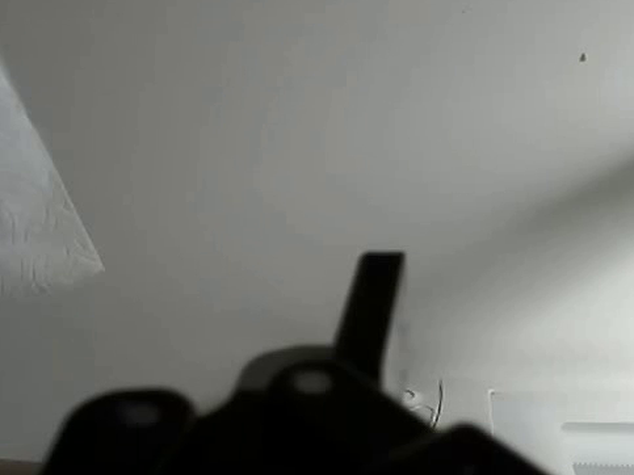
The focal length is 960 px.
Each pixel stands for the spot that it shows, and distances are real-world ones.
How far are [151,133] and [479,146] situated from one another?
19.8 centimetres

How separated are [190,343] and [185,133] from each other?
139mm

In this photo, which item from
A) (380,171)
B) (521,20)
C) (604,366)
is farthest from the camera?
(604,366)

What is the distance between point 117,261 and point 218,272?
6.1cm

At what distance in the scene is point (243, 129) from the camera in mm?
595

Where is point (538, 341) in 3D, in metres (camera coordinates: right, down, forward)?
(0.148, 0.070, 0.634)

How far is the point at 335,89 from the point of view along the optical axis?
584mm

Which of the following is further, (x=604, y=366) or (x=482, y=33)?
(x=604, y=366)

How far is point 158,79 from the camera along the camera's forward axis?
588 millimetres

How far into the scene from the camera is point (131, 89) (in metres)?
0.591

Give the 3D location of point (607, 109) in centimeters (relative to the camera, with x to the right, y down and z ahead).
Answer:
(18.0, -8.0, 57.8)

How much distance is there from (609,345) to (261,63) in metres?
0.294

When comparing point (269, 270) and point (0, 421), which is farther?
point (0, 421)

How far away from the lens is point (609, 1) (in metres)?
0.556

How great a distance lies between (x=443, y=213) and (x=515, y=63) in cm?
10.5

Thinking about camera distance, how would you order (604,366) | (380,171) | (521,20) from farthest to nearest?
(604,366) → (380,171) → (521,20)

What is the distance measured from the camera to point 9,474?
0.683 m

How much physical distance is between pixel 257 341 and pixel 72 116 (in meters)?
0.180

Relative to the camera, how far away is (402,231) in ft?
2.006

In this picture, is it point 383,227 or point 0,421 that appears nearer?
point 383,227

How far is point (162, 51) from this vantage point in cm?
58.2

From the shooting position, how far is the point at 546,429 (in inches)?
21.94

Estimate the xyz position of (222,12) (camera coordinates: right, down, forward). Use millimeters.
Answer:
(-54, -132, 572)
